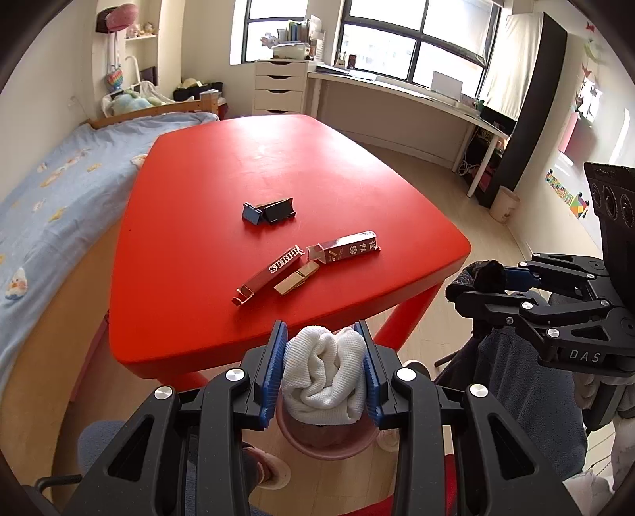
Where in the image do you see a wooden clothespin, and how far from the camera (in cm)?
(297,277), 24.7 cm

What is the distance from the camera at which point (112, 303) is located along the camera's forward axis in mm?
197

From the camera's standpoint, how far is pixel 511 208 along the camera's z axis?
1.32 m

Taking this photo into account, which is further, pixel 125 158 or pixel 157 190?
pixel 125 158

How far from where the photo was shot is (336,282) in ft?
0.85

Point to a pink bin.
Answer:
[330, 447]

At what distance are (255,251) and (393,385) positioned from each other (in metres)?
0.23

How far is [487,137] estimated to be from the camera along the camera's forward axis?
1485 mm

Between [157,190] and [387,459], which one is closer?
[157,190]

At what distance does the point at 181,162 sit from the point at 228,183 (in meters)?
0.17

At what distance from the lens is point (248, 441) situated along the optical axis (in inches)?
19.17

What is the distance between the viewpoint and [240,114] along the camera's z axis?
1.85 metres

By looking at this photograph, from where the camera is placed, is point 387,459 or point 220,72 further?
point 220,72

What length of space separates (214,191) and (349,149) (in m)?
0.34

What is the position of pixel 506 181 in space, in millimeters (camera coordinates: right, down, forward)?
(1367, -644, 1323)

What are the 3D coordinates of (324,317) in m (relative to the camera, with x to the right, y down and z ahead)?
(0.004, 0.047, 0.234)

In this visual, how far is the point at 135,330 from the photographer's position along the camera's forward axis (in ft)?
0.61

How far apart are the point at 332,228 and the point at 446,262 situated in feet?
0.54

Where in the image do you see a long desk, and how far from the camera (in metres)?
[416,95], 1.156 metres

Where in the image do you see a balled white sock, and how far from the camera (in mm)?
[324, 377], 80 mm

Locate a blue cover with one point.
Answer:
(48, 191)

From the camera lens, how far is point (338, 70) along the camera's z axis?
1.30 metres
